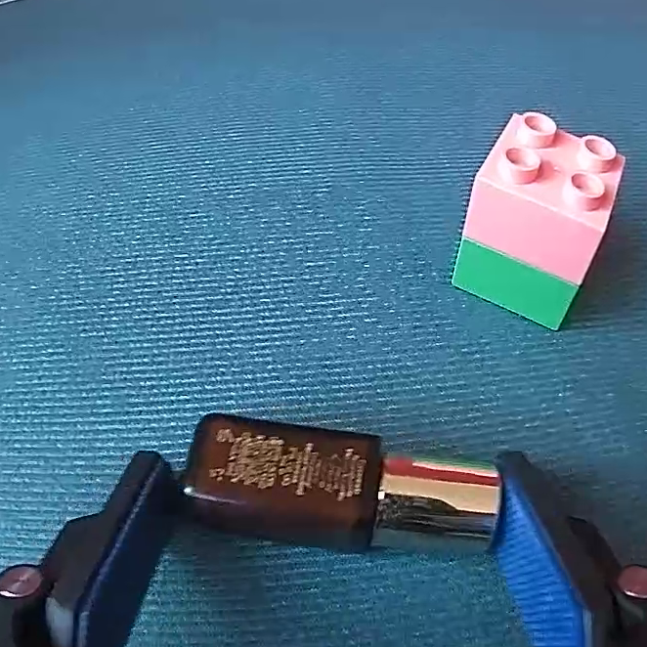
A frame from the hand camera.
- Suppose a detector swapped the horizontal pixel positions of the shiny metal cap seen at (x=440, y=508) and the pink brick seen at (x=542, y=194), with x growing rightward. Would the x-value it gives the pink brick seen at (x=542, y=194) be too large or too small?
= too small
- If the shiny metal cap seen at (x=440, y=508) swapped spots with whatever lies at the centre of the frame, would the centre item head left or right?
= right
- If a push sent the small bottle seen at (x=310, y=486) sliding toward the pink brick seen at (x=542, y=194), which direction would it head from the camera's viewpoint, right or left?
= right
